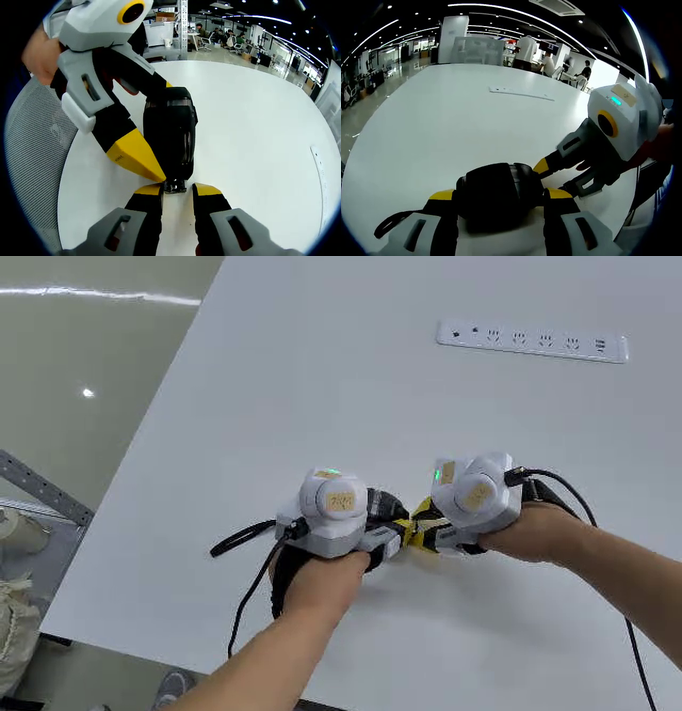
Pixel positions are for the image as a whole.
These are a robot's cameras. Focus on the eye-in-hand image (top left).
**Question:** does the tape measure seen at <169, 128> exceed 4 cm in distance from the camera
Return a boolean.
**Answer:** true

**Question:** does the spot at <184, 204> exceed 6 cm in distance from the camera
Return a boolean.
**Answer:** true

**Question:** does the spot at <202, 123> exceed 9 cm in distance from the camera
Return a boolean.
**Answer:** true

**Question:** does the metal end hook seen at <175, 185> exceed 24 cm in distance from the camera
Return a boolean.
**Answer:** false

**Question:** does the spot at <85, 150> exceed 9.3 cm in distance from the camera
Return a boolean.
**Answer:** true

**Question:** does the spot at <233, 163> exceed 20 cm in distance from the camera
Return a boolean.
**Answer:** false

